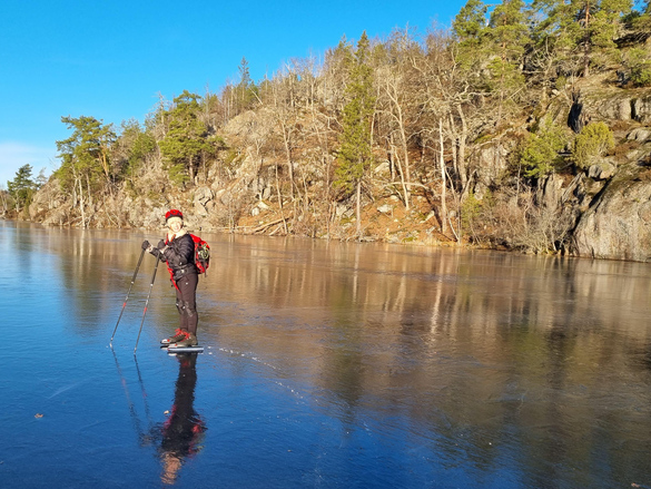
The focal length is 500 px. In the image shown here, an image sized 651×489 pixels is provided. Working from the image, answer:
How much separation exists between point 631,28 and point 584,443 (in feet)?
211

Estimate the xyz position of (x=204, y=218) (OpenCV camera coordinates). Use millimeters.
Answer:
(-16431, -3469, 66779)

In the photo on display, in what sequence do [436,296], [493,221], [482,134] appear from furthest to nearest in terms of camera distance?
[482,134]
[493,221]
[436,296]

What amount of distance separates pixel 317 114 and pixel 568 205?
143ft

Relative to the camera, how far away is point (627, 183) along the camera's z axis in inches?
1346

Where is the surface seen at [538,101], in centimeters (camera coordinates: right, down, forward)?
(2096, -1414, 5112)

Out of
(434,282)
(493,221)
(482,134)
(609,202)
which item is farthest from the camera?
(482,134)

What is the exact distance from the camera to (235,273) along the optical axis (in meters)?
18.5

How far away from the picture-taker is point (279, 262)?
2380cm

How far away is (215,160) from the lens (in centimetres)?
7600

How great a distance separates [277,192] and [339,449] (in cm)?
5934

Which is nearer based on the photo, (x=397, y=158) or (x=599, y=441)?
(x=599, y=441)

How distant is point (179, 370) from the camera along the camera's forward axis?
6809 millimetres

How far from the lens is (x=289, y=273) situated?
19210 mm

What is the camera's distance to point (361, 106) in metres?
51.5

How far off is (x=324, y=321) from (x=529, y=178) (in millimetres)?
37153

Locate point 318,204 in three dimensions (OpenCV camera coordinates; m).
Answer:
(-0.87, -4.77, 59.60)

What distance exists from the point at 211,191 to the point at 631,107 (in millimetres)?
49962

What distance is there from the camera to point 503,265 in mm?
26279

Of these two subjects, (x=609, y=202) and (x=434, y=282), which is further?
(x=609, y=202)

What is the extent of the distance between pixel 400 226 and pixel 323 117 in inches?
1175

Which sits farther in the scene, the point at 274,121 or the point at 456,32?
the point at 274,121

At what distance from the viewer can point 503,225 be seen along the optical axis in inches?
1551
